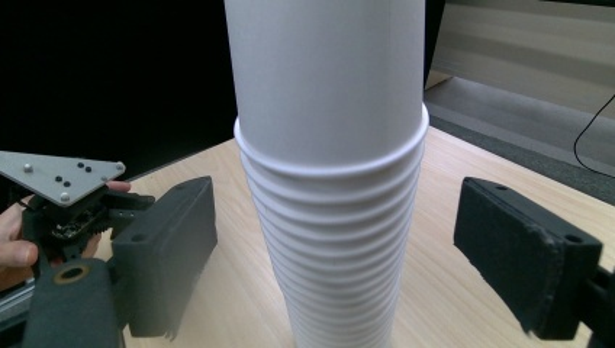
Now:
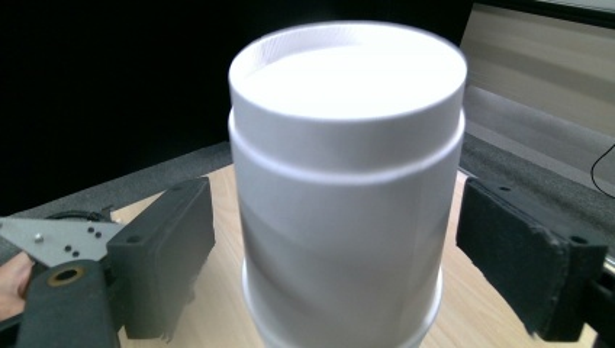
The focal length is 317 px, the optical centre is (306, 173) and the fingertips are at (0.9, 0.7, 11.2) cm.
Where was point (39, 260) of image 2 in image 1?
[30, 189]
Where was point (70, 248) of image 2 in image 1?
[61, 179]
